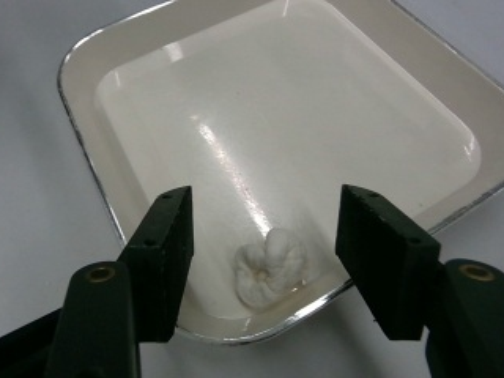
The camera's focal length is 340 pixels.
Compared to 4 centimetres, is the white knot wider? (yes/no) no
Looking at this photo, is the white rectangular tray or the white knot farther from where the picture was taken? Farther: the white rectangular tray
